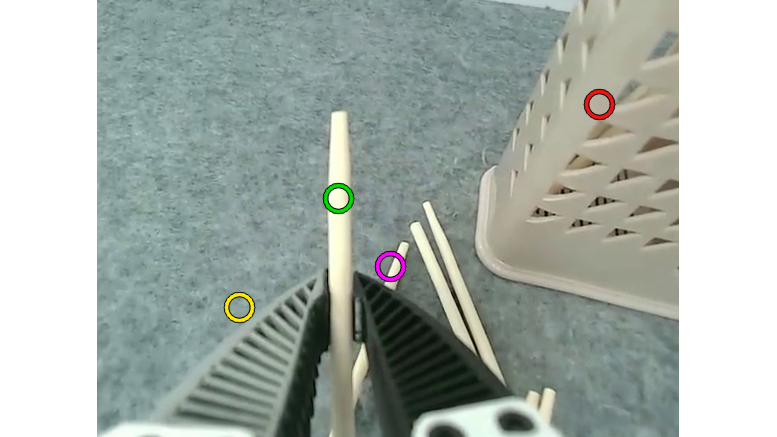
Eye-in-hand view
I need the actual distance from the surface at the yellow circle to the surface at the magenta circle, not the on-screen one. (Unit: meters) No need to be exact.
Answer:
~0.07 m.
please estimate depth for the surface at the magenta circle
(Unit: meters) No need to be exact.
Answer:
~0.22 m.
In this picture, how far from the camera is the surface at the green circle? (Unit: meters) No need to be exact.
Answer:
~0.13 m.
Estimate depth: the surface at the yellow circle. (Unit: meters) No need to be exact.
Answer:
~0.20 m.
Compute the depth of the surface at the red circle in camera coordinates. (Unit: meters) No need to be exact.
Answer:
~0.14 m.
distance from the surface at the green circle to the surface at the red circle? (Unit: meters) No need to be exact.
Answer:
~0.09 m.
